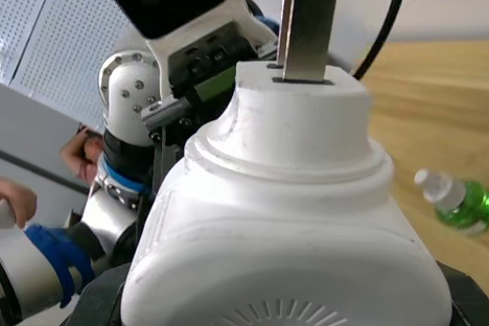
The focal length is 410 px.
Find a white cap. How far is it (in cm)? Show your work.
Pixel: (444, 191)
Edges: (415, 176), (461, 201)
Size in pixels = √((461 − 415)² + (201 − 176)²) = 52 px
Actual size ≈ 4.2 cm
Depth = focal length × actual size / size in pixels = 410 × 4.2 / 52 = 33.1 cm
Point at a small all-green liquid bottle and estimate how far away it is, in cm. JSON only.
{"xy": [465, 207], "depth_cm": 33.6}
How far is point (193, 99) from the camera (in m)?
0.174
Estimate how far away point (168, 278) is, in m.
0.062
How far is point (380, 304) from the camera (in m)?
0.065
